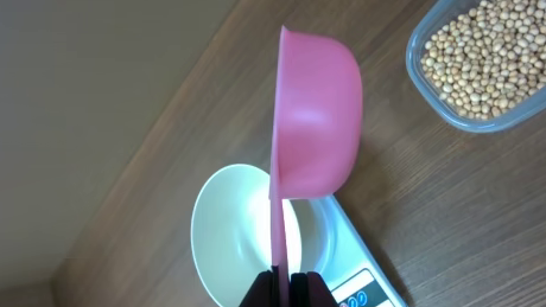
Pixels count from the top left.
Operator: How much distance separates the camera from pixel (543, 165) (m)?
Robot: 0.320
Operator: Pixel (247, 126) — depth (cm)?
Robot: 56.5
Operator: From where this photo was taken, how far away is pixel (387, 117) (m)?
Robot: 0.419
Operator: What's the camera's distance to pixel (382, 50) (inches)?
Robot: 16.7
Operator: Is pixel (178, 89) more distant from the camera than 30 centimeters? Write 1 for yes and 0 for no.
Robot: 1
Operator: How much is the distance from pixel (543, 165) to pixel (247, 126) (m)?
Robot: 0.368
